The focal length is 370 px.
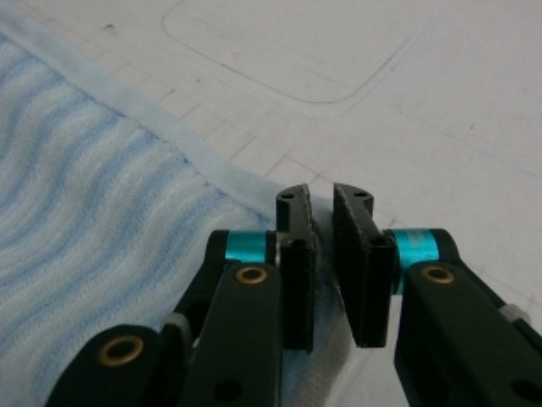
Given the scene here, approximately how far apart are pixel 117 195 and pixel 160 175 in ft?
0.058

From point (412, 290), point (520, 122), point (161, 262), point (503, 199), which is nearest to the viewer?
point (412, 290)

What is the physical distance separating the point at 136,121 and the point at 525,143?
0.187 m

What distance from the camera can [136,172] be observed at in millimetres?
150

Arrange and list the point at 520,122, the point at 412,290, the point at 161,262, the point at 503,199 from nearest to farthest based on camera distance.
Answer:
the point at 412,290
the point at 161,262
the point at 503,199
the point at 520,122

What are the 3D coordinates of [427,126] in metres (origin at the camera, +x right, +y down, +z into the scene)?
(0.080, -0.039, 0.184)

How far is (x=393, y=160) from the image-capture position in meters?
0.173

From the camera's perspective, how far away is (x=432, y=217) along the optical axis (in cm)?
15.6

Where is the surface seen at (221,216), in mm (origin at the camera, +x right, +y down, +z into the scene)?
(-18, 5, 137)

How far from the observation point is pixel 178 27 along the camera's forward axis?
0.777 feet

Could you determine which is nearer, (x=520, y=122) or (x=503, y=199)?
(x=503, y=199)

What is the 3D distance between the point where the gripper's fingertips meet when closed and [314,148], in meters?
0.075

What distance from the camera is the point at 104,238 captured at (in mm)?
135

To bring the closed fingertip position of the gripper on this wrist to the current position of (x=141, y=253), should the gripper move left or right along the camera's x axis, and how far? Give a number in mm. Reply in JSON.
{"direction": "left", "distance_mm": 57}

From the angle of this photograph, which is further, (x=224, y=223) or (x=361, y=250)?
(x=224, y=223)

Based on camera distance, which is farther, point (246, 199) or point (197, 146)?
point (197, 146)

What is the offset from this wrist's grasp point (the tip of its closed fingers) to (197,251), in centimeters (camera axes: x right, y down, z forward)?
(-3.7, 1.0, 1.5)

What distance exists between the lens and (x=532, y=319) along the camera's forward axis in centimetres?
13.2

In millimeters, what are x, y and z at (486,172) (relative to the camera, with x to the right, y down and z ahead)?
(101, -15, 168)

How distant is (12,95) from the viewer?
184mm

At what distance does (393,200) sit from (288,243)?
9.6 centimetres

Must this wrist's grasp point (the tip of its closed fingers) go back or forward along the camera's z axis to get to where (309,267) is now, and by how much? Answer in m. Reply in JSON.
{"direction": "back", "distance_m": 0.034}

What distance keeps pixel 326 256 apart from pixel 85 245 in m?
0.086

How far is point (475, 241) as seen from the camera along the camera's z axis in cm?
14.9

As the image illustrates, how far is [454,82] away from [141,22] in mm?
198

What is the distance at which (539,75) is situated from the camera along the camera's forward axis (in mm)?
202

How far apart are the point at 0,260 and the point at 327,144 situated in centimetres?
14.0
